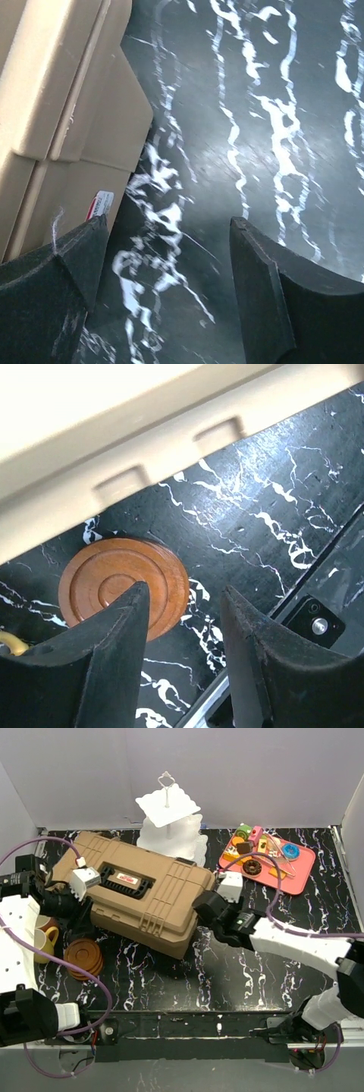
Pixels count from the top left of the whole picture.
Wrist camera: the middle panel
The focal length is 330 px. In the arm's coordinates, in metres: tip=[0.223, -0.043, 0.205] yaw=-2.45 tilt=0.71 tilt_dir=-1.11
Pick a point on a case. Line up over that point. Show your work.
Case: at (24, 455)
Where the gripper would land: (147, 531)
Offset right in the image: about -0.058 m
Offset up in the image: about 0.056 m
Image right, in the arm's axes = (cos(yaw), sin(yaw)) = (cos(-2.45), sin(-2.45)) = (-0.770, -0.638)
Image up, in the arm's axes = (-sin(yaw), cos(yaw)) = (0.638, -0.770)
Move = offset right * image right + offset up * image up = -0.058 * (-0.770, -0.638) + 0.056 * (0.638, -0.770) = (0.080, -0.006) m
Goal = tip + move = (0.223, -0.043) + (0.080, -0.006) = (0.303, -0.049) m
Distance to move = sqrt(0.080^2 + (-0.006)^2) = 0.080 m
Already lined up (within 0.02 m)? 0.080 >= 0.02, so no
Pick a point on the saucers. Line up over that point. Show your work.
Saucers: at (115, 584)
Where the gripper would land: (147, 531)
Offset right in the image: about -0.033 m
Offset up in the image: about -0.045 m
Image right, in the arm's axes = (cos(yaw), sin(yaw)) = (cos(-2.45), sin(-2.45)) = (-0.770, -0.638)
Image up, in the arm's axes = (-sin(yaw), cos(yaw)) = (0.638, -0.770)
Move = offset right * image right + offset up * image up = -0.033 * (-0.770, -0.638) + (-0.045) * (0.638, -0.770) = (-0.003, 0.056) m
Goal = tip + move = (0.223, -0.043) + (-0.003, 0.056) = (0.220, 0.013) m
Distance to move = sqrt((-0.003)^2 + 0.056^2) = 0.056 m
Already lined up (within 0.02 m)? 0.056 >= 0.02, so no
